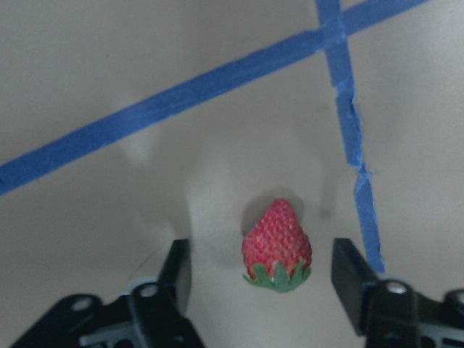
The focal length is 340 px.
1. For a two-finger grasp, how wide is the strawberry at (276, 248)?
Around 2.9 centimetres
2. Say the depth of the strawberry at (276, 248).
Around 14.1 centimetres
